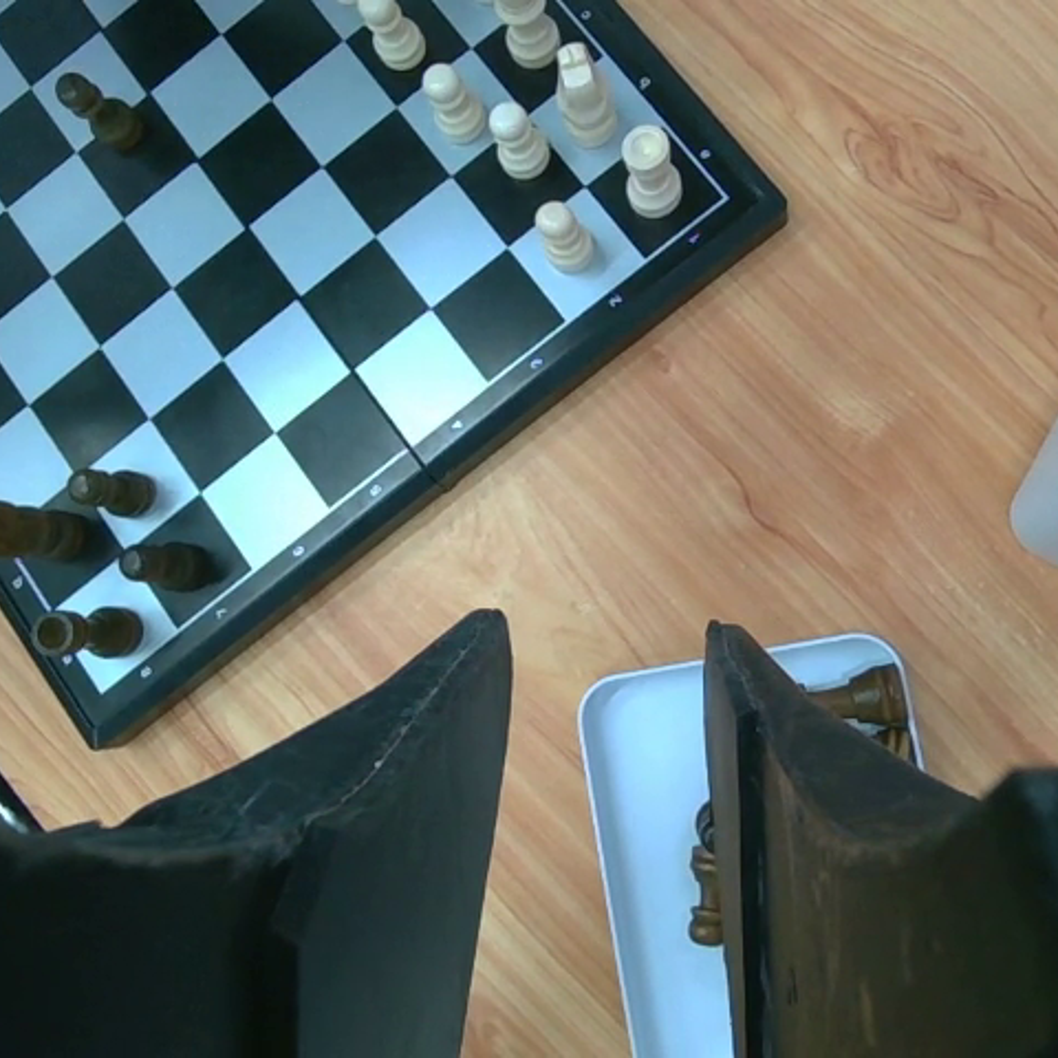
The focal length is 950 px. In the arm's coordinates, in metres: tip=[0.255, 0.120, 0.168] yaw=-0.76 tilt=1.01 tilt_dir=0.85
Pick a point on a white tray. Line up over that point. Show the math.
White tray: pixel (640, 710)
Going straight down, the gripper lands at: (661, 642)
Offset right in the image ~ -0.008 m
Offset up in the image ~ -0.021 m
Image right, in the arm's axes = (cos(yaw), sin(yaw)) = (cos(-0.76), sin(-0.76)) = (0.725, -0.689)
Image up, in the arm's axes = (-sin(yaw), cos(yaw)) = (0.689, 0.725)
Move = offset right * image right + offset up * image up = -0.008 * (0.725, -0.689) + (-0.021) * (0.689, 0.725) = (-0.020, -0.010) m
Target = tip + move = (0.255, 0.120) + (-0.020, -0.010) = (0.235, 0.110) m
Length of the move = sqrt((-0.020)**2 + (-0.010)**2) = 0.022 m
Lined up before the move (within 0.02 m)? 0.022 >= 0.02, so no
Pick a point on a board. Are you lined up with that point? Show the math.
Board: pixel (250, 309)
Going straight down, the gripper lands at: (661, 642)
Offset right in the image ~ -0.134 m
Offset up in the image ~ 0.111 m
Image right, in the arm's axes = (cos(yaw), sin(yaw)) = (cos(-0.76), sin(-0.76)) = (0.725, -0.689)
Image up, in the arm's axes = (-sin(yaw), cos(yaw)) = (0.689, 0.725)
Move = offset right * image right + offset up * image up = -0.134 * (0.725, -0.689) + 0.111 * (0.689, 0.725) = (-0.021, 0.173) m
Target = tip + move = (0.255, 0.120) + (-0.021, 0.173) = (0.234, 0.293) m
Length of the move = sqrt((-0.021)**2 + 0.173**2) = 0.174 m
Lined up (within 0.02 m)? 0.174 >= 0.02, so no
